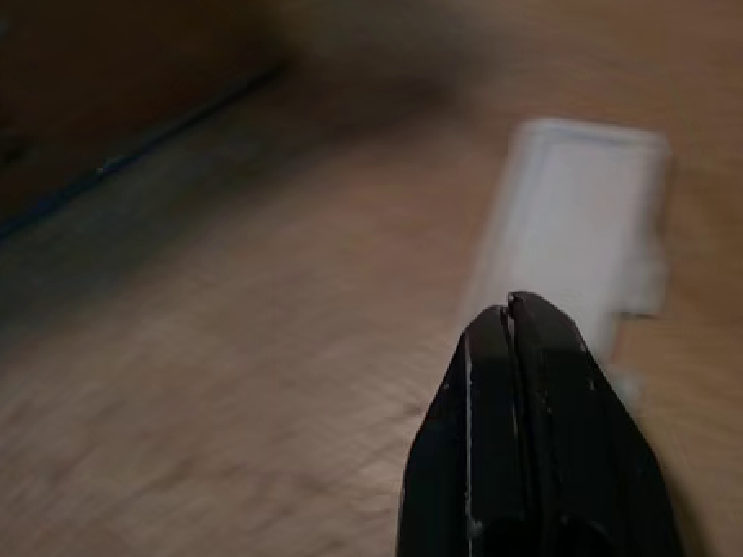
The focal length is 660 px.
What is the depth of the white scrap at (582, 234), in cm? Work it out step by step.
Real size ≈ 3.2 cm
Edges: (490, 211), (663, 255)
Size in the image = √((663 − 490)² + (255 − 211)²) = 179 px
Distance = focal length × real size / size in the image = 660 × 3.2 / 179 = 11.8 cm
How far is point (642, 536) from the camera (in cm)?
6.2
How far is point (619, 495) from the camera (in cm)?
6.5
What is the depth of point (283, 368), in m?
0.120
